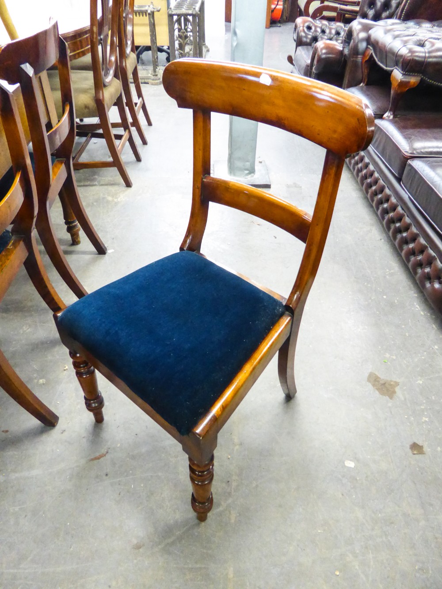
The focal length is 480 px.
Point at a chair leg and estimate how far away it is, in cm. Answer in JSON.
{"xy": [56, 252], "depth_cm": 139.8}
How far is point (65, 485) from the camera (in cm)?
112.6
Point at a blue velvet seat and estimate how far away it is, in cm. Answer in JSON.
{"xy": [175, 332], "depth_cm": 93.3}
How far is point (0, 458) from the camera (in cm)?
117.3
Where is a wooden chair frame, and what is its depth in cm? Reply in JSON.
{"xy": [270, 108], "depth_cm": 86.6}
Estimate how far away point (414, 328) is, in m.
1.52
